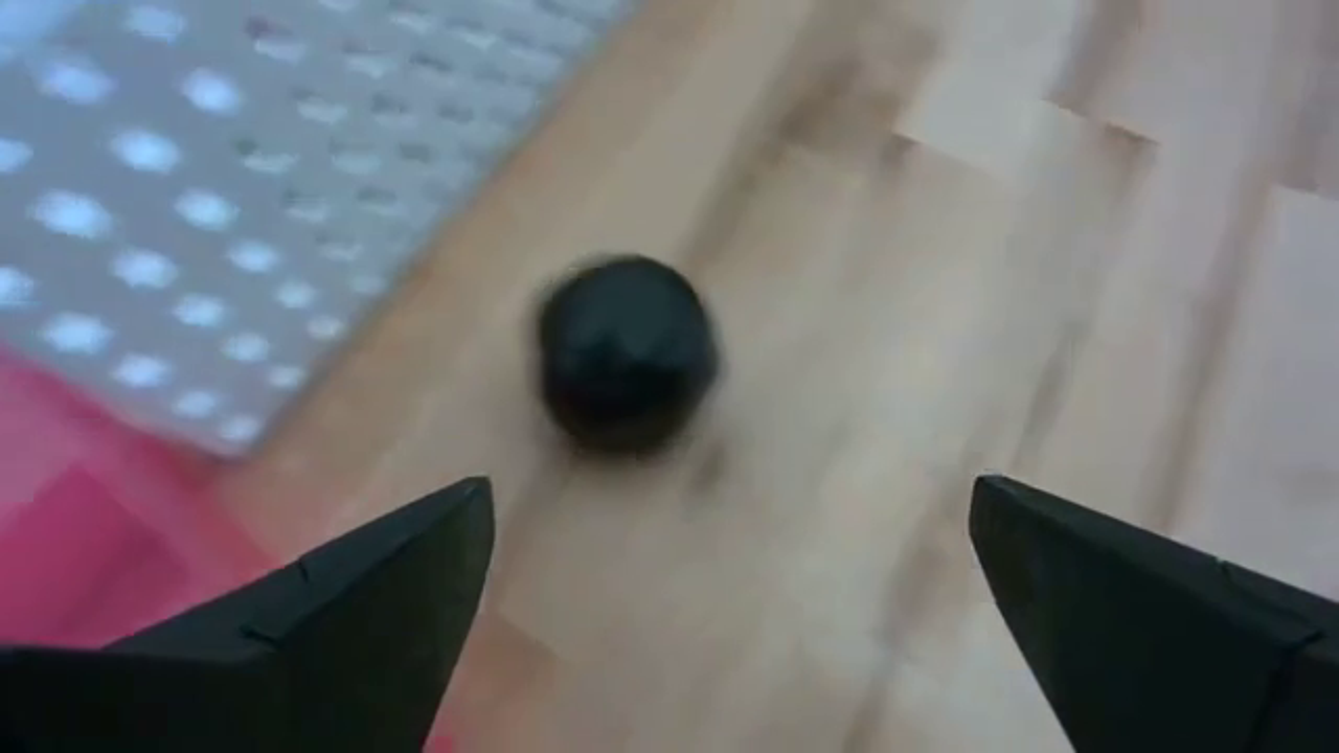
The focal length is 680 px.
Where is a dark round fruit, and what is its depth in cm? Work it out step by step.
Position in the image: (630, 362)
Edge pixels: (541, 359), (717, 349)
Size in the image = sqrt((717 - 541)^2 + (359 - 349)^2) = 176 px
Actual size: about 4.9 cm
Depth = focal length * actual size / size in the image = 680 * 4.9 / 176 = 18.9 cm
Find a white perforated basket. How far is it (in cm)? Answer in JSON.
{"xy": [247, 143], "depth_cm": 16.7}
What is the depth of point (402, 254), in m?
0.236
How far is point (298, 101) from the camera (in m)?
0.174
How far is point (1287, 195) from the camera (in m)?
0.244
